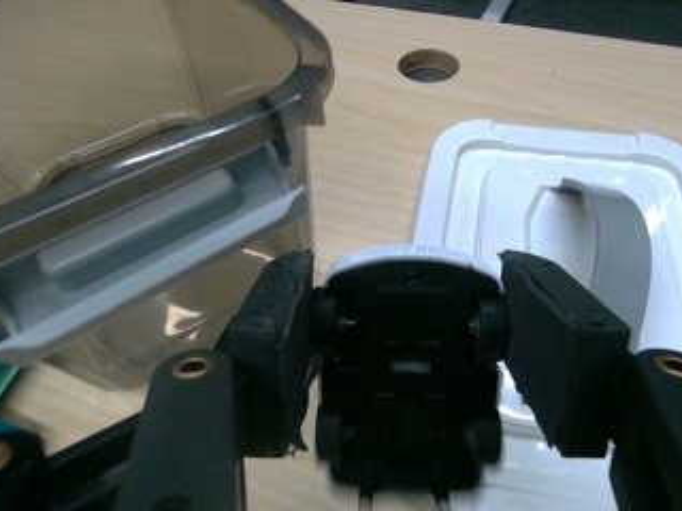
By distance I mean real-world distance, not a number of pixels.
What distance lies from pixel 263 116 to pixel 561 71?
31.2 centimetres

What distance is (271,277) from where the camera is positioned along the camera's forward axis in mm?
91

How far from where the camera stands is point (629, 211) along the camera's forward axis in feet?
0.675

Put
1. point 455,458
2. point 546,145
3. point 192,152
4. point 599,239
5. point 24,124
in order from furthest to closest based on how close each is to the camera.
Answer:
point 24,124 → point 546,145 → point 599,239 → point 192,152 → point 455,458

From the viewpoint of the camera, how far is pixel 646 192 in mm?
266

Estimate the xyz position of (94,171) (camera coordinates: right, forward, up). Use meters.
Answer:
(-0.067, 0.129, 0.023)

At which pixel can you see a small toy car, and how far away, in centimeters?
[406, 360], 9.5 centimeters

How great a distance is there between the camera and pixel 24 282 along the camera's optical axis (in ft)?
0.439

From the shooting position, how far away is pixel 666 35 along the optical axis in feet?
4.832

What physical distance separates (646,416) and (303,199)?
4.18 inches

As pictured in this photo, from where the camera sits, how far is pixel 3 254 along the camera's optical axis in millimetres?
123

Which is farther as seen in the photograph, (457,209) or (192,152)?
(457,209)

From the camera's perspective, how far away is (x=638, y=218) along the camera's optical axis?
20.4cm

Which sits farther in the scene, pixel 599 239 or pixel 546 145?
pixel 546 145

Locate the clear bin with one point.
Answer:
[131, 150]

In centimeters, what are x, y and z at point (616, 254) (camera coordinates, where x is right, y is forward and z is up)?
(11.8, 19.1, 0.0)

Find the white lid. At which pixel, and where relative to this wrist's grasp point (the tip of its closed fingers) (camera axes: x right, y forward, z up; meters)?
(599, 224), offset (0.100, 0.088, 0.020)

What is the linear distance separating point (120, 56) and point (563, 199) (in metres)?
0.299

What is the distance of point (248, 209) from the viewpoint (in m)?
0.149

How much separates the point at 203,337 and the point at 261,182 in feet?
0.380
